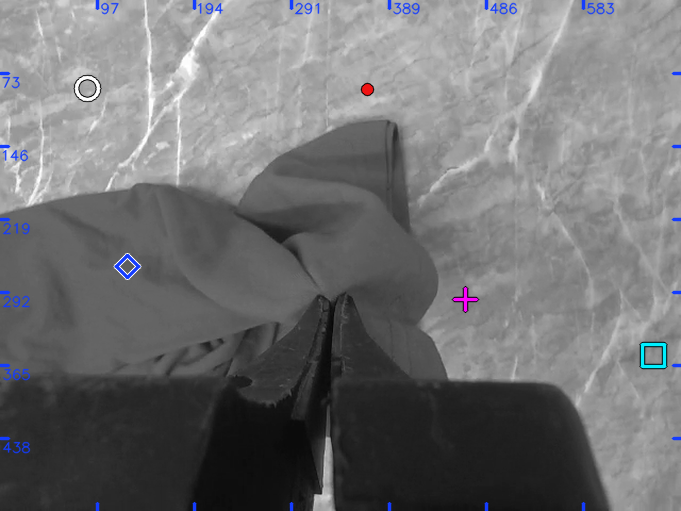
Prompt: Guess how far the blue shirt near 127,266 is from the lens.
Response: It's roughly 26.2 cm from the lens.

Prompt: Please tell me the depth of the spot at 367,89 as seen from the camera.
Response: 26.5 cm or so.

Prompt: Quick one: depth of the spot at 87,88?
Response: 27.8 cm or so.

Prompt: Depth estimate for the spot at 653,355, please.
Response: Around 26.2 cm.

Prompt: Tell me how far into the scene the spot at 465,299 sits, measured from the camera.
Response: It's about 26.8 cm away.

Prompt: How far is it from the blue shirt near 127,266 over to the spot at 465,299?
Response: Just about 21.5 cm.

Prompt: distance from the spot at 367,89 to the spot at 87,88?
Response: Looks like 18.8 cm.

